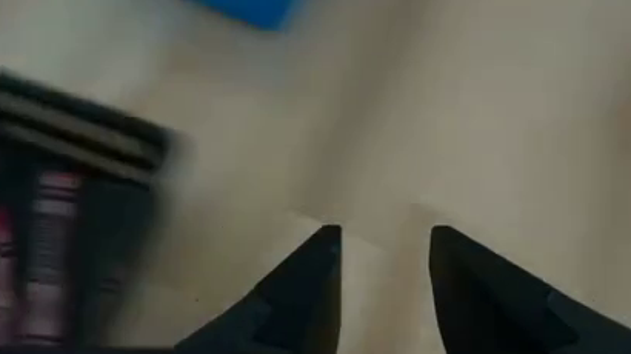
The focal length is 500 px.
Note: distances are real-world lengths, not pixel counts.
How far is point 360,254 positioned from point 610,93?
16.2cm

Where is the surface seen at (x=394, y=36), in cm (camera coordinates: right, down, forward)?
(4.3, -7.6, 26.4)

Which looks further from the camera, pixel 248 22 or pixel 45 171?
pixel 248 22

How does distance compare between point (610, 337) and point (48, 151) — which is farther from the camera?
point (48, 151)

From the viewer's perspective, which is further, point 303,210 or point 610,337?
point 303,210

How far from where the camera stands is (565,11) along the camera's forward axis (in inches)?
10.74

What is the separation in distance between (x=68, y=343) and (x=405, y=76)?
193 mm

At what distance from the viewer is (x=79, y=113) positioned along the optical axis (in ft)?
0.614

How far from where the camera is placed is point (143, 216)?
224 millimetres

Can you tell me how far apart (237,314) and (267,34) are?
0.217m

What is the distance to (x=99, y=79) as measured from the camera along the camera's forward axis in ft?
0.826

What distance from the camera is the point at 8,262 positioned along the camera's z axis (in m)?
0.214

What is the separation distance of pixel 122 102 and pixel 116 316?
10.1 cm

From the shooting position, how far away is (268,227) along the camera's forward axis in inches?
8.91

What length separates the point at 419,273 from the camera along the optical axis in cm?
22.0

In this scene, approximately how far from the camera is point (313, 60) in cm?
25.8

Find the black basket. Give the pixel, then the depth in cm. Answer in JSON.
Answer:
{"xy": [0, 214], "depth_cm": 22.2}

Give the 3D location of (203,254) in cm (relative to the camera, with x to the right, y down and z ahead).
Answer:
(-4.8, 3.4, 22.1)
